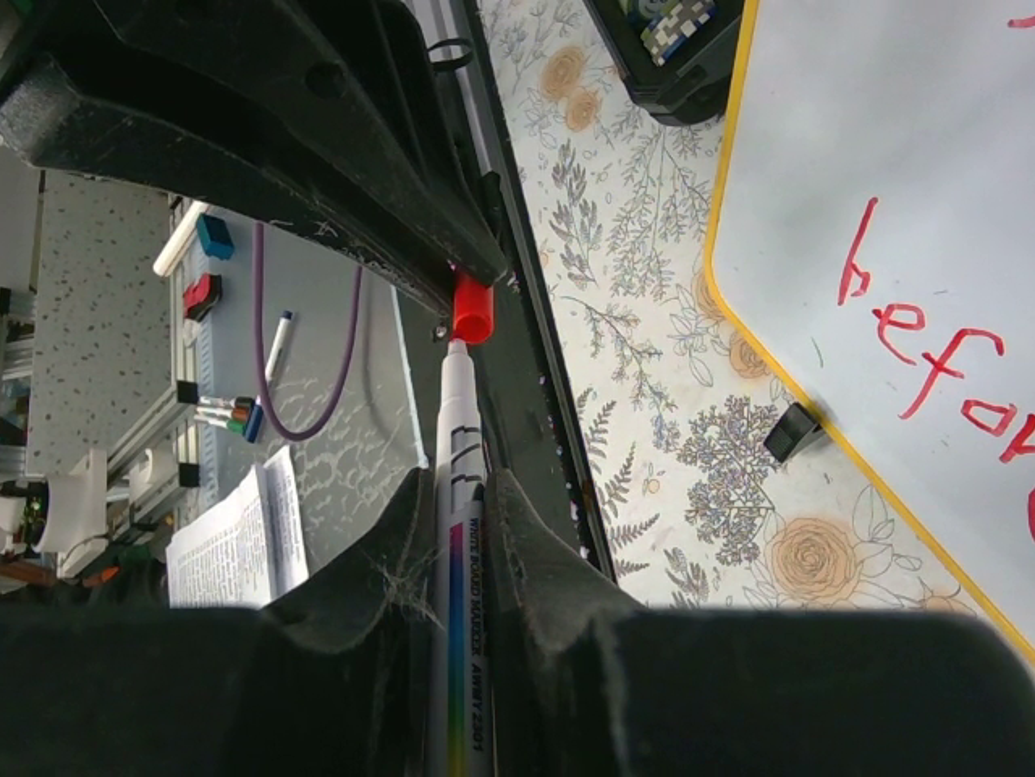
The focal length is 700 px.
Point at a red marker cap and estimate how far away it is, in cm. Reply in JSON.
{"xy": [471, 292], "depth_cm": 19.5}
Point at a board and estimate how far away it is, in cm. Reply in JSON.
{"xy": [929, 246], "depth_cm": 21.3}
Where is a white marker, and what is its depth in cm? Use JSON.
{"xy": [461, 700], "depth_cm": 9.6}
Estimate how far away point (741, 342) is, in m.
0.36
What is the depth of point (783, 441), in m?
0.31
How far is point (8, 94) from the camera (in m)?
0.13
